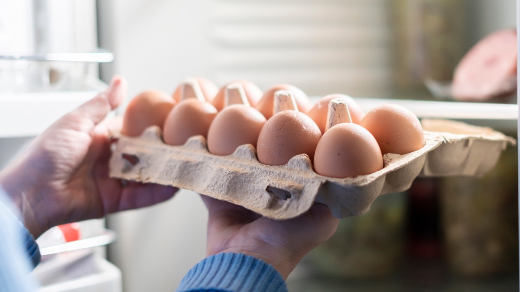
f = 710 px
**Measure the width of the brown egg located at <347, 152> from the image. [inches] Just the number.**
1.7

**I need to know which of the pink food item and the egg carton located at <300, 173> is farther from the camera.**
pink food item

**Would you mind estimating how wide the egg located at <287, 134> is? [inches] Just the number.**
1.7

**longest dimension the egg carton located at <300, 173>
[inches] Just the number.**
11.1

